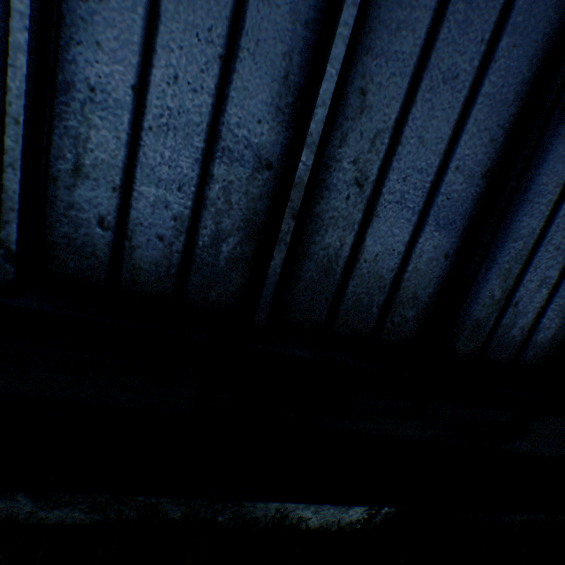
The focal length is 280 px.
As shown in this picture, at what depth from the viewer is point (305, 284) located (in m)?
2.00

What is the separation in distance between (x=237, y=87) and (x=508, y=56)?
5.64 ft

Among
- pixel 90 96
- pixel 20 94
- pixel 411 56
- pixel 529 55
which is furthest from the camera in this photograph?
pixel 529 55

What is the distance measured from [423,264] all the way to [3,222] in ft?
8.51

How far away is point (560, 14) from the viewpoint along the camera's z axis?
1.75 m

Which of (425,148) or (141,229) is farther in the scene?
(425,148)

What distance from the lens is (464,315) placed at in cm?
230

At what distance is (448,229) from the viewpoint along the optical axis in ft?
6.73

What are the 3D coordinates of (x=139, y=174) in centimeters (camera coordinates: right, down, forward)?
(-82, -62, 163)

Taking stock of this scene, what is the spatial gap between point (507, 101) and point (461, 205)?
684 mm

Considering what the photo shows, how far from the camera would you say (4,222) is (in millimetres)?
1485

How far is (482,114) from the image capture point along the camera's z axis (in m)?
1.85

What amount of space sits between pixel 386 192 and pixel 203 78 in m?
1.29

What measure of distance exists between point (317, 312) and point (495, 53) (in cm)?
198

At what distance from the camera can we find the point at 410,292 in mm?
2156

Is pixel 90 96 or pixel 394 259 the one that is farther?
pixel 394 259

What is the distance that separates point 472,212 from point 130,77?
7.62 ft

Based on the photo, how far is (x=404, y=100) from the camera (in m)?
1.75

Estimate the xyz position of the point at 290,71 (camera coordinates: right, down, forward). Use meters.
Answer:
(0.05, -1.20, 1.60)

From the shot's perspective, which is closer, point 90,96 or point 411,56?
point 90,96

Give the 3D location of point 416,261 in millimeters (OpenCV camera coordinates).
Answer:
(988, -153, 2088)

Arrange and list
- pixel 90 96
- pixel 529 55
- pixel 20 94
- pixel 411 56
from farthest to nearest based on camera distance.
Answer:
pixel 529 55
pixel 411 56
pixel 90 96
pixel 20 94

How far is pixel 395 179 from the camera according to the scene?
1884 mm
